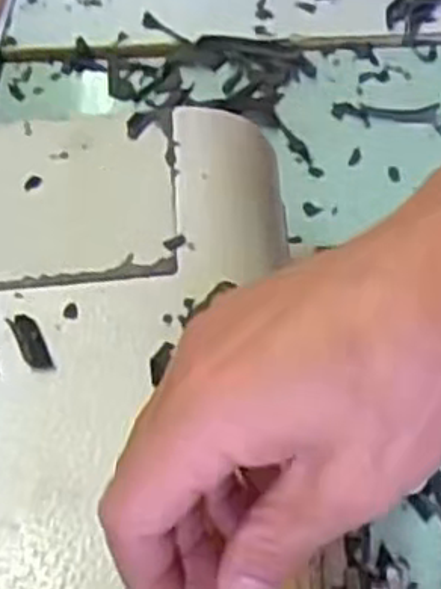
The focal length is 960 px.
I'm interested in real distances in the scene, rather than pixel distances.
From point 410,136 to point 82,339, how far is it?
327 millimetres

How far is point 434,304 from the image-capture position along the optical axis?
241 mm

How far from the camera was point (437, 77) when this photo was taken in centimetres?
64.8

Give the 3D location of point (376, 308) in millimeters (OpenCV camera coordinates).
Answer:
(40, 4, 244)

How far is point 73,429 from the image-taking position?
0.356 m

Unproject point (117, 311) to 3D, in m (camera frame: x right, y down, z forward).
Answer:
(-0.041, 0.007, 0.384)

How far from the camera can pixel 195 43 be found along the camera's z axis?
0.684 metres

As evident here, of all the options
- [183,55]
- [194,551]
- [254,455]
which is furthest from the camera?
[183,55]

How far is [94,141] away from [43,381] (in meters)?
0.124

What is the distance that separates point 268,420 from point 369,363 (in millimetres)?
30

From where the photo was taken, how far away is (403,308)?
24.2 centimetres

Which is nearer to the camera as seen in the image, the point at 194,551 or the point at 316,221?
the point at 194,551

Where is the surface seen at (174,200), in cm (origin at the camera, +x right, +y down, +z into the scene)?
(-1.9, -4.0, 41.2)

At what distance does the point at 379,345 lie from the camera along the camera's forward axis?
242 mm

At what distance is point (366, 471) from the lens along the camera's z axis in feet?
0.813

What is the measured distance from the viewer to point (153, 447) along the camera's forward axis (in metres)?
0.267

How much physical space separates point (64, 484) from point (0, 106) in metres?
0.397

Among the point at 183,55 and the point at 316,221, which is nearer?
the point at 316,221

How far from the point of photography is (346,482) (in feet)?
0.817

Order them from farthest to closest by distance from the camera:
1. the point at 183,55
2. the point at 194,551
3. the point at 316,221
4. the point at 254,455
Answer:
the point at 183,55 → the point at 316,221 → the point at 194,551 → the point at 254,455

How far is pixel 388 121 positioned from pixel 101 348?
13.06 inches

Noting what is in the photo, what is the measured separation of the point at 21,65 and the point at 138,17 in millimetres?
90

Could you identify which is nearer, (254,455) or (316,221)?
(254,455)
